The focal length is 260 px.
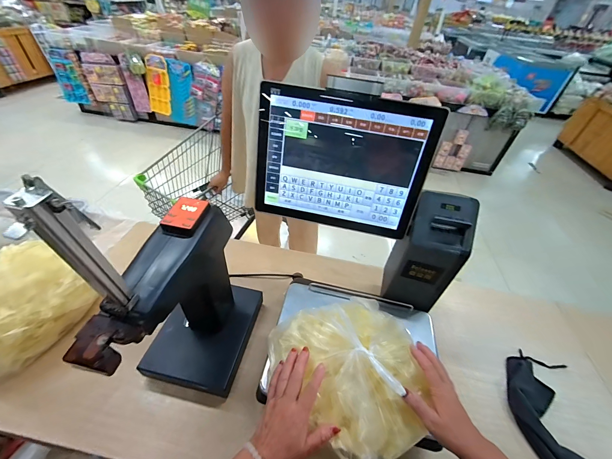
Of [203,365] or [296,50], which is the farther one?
[296,50]

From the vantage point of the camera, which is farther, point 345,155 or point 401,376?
point 345,155

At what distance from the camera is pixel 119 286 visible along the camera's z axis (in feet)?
1.06

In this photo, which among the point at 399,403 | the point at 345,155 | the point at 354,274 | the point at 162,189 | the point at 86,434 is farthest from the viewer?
the point at 162,189

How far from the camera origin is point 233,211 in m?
1.47

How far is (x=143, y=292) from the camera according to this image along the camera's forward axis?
358 mm

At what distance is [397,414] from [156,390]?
1.612 feet

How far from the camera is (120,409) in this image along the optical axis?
0.53 meters

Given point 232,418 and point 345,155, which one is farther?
point 345,155

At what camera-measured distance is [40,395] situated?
1.821 feet

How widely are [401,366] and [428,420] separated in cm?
7.5

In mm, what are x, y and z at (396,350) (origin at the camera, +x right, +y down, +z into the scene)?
(155, 206, 451)

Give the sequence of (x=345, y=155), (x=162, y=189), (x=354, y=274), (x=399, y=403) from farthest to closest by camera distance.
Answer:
(x=162, y=189) > (x=345, y=155) > (x=354, y=274) > (x=399, y=403)

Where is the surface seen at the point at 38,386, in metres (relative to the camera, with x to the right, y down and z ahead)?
(-0.572, 0.336, 0.564)

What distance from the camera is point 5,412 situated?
20.40 inches

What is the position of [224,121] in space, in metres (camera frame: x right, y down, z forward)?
(-0.333, -0.441, 1.076)

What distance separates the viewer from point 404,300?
2.156 ft

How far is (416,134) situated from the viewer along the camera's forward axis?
498 millimetres

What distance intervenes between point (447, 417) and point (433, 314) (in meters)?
0.39

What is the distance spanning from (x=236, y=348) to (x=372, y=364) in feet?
1.10

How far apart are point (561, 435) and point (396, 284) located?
16.60 inches

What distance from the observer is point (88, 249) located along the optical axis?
10.73 inches

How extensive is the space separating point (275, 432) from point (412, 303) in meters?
0.43
